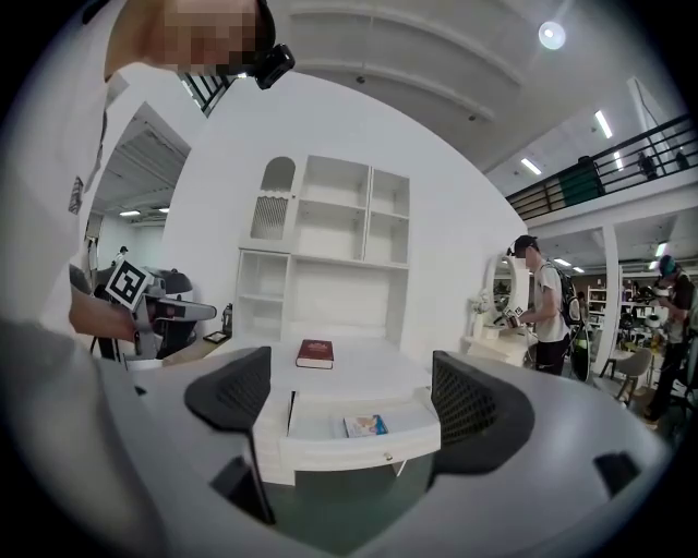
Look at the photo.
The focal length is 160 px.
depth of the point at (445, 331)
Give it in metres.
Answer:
1.245 m
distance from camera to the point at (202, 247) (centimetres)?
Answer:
102.0 cm
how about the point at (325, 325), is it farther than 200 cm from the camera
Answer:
no
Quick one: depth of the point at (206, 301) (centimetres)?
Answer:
101.8 cm
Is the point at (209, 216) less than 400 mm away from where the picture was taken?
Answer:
no
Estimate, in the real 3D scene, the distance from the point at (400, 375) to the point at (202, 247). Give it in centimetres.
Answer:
155.8 cm
